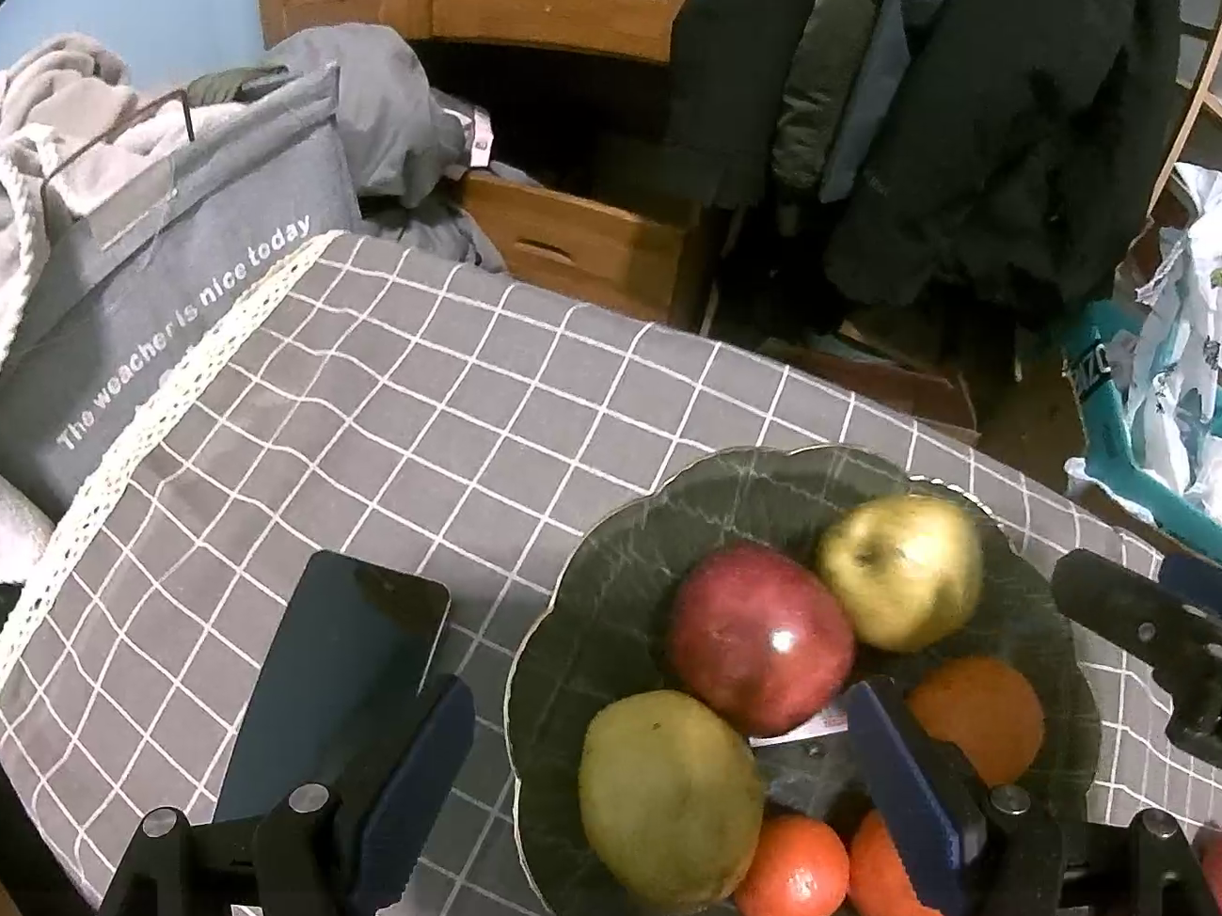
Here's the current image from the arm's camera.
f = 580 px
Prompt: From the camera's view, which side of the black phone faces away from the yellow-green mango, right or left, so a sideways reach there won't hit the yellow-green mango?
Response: left

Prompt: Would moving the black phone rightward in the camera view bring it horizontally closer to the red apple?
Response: yes

